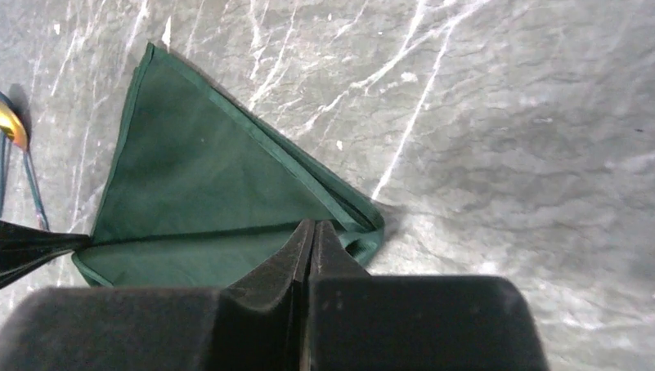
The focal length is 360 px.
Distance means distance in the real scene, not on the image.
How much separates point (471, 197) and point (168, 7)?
10.38 inches

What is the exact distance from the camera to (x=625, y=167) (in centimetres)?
14.4

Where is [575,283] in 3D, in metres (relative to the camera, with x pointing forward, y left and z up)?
(0.156, -0.111, -0.044)

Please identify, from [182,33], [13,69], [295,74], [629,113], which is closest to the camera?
[629,113]

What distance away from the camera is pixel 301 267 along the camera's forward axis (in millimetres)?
92

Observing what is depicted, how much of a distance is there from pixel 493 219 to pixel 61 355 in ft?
0.572

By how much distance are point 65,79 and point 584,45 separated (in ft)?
1.435

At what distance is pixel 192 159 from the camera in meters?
0.275

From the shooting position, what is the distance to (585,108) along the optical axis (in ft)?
0.488

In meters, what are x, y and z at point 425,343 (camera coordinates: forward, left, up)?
(0.030, -0.008, -0.013)

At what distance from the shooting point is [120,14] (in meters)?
0.308

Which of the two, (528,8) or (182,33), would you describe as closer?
(528,8)

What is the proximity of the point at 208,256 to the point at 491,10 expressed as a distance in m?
0.235

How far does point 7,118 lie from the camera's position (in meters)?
0.401

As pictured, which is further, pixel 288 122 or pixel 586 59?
pixel 288 122

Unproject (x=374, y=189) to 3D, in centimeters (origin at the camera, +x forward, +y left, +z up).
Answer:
(20.1, -2.7, -0.2)

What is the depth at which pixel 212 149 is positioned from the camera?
263 millimetres

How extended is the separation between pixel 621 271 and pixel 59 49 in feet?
1.610

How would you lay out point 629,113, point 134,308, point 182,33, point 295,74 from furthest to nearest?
1. point 182,33
2. point 295,74
3. point 629,113
4. point 134,308

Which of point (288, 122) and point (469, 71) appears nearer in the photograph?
point (469, 71)

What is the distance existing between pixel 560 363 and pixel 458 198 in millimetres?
88

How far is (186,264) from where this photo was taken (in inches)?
10.92

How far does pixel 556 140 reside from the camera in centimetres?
15.5
